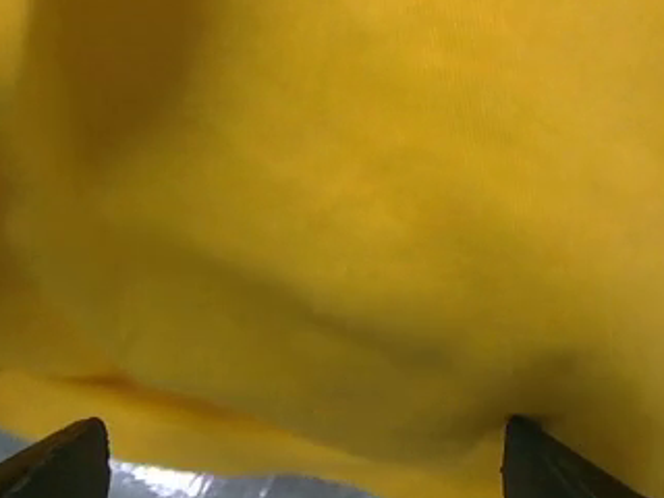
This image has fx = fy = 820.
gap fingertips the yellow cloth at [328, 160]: 51 mm.
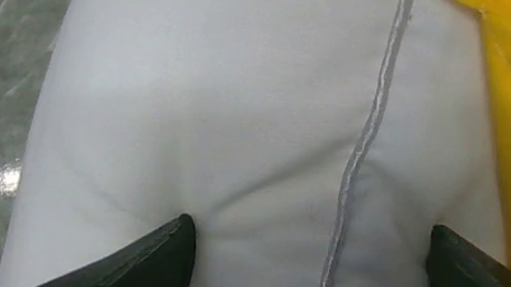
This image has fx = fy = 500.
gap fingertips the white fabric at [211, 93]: 50 mm.
